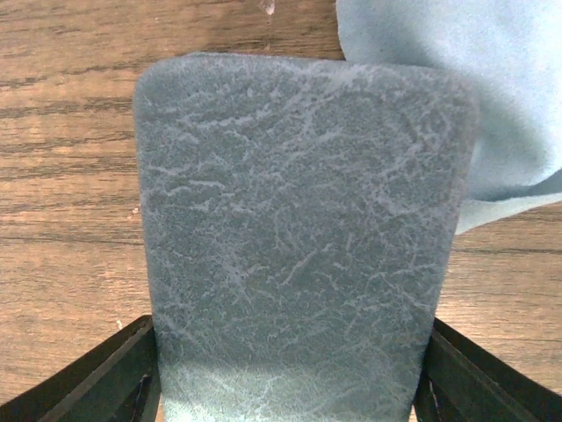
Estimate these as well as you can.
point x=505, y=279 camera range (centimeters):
11
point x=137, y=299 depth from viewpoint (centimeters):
12
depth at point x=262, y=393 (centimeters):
8
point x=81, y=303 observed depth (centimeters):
13
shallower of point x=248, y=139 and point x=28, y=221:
point x=248, y=139
